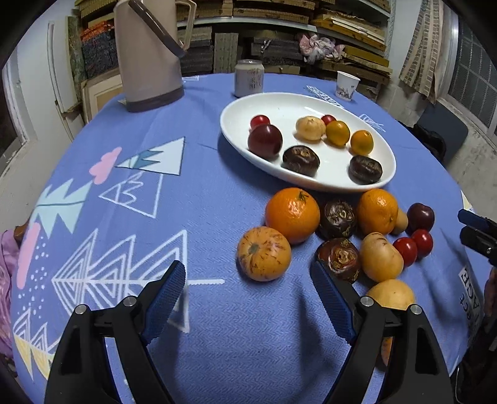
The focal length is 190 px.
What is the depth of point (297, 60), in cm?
105.4
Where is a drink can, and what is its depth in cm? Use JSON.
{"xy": [248, 78], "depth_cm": 32.9}
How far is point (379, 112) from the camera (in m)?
0.428
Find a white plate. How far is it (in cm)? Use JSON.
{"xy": [280, 106], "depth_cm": 31.2}
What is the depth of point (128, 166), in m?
0.219
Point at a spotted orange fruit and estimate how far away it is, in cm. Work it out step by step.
Position in the image: (264, 253)
Opposite edges: (252, 228), (275, 279)
Apparent size = √((275 - 252)² + (279 - 228)²) = 56 px
True size ≈ 3.9 cm
Distance from the camera = focal length × true size / apparent size = 190 × 3.9 / 56 = 13.2 cm
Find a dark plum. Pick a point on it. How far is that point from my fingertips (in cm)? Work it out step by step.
Where the fingertips would meet: pixel (248, 261), depth ≈ 13.1 cm
Dark plum: pixel (265, 140), depth ≈ 19.6 cm
Ahead = object depth - fingertip depth = 19.6 - 13.1 = 6.5 cm
Right of the fingertips ≈ 1.7 cm
Down from the fingertips ≈ -11.1 cm
Distance = √(ahead² + right² + down²) = √(6.5² + 1.7² + (-11.1)²) = 13.0 cm
